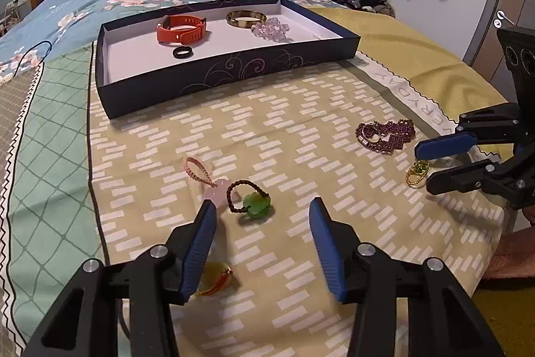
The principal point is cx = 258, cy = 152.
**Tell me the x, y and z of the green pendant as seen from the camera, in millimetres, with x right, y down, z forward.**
[-3, 34, 132]

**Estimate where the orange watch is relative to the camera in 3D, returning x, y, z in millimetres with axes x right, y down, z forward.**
[-91, -125, 254]

